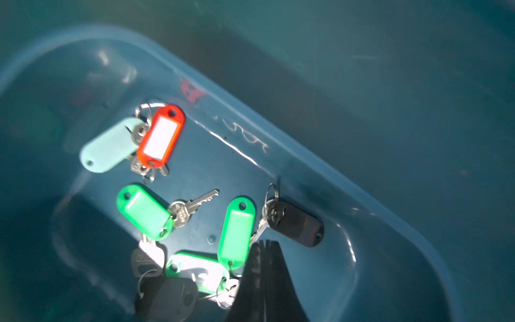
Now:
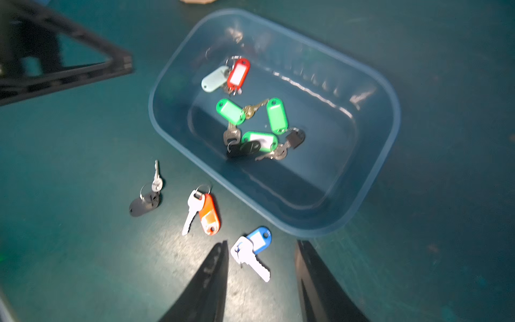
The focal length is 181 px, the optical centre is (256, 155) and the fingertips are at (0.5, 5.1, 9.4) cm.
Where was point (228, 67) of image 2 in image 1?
[142, 122]
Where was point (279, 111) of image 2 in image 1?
[244, 224]
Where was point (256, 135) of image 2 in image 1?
[193, 261]
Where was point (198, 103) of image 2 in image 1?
[82, 188]
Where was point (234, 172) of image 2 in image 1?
out of view
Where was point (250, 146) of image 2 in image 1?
[179, 294]
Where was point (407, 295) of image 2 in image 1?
out of view
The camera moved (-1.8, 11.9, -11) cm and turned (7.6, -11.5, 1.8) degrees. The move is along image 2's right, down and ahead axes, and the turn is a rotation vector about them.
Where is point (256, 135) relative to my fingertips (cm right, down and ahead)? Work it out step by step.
In image 1: (193, 261)
Lens distortion: small
With the camera's turn undone = (193, 261) rotated by (-7.6, 11.5, -1.8) degrees = (232, 291)
Shift in y = 291 - 135 = 156 px
Pixels from centre = 291 - 155 = 136 px
Depth = (focal length * move down - pixels from centre * move ahead) / shift = (181 * 11.9 - 136 * (-11)) / 156 = (2153.9 - (-1496)) / 156 = 3649.9 / 156 = 23.4 cm
Right of the camera = (x - centre x) * depth / focal length = (256 - 256) * 23.4 / 181 = 0.0 cm
Down from the camera = (y - centre y) * depth / focal length = (135 - 155) * 23.4 / 181 = -2.6 cm
Offset = (right, down, depth) - fingertips = (0.0, -2.6, 23.4) - (0.5, 5.1, 9.4) = (-0.5, -7.7, 14.0) cm
Would closing now pinch that exact spot? no
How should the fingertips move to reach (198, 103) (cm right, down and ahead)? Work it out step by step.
In image 1: (82, 188)
Lens distortion: small
With the camera's turn undone = (82, 188) rotated by (-7.6, 11.5, -1.8) degrees = (138, 211)
Shift in y = 211 - 103 = 108 px
Pixels from centre = 211 - 155 = 56 px
Depth = (focal length * move down - pixels from centre * move ahead) / shift = (181 * 11.9 - 56 * (-11)) / 108 = (2153.9 - (-616)) / 108 = 2769.9 / 108 = 25.6 cm
Right of the camera ~ -8.2 cm
Down from the camera ~ -6.9 cm
Offset = (right, down, depth) - fingertips = (-8.2, -6.9, 25.6) - (0.5, 5.1, 9.4) = (-8.7, -12.0, 16.2) cm
Would closing now pinch that exact spot? no
